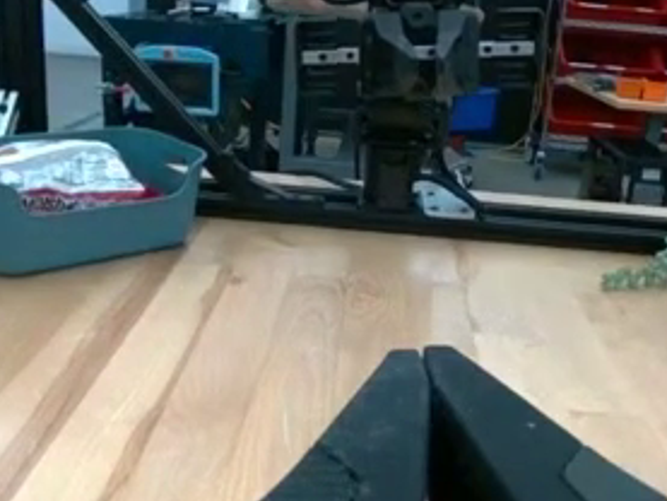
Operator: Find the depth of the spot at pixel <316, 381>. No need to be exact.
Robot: 48 cm
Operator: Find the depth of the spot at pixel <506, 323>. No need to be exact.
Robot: 58 cm
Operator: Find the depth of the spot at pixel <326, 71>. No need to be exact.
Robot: 61 cm
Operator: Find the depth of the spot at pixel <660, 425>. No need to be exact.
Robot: 45 cm
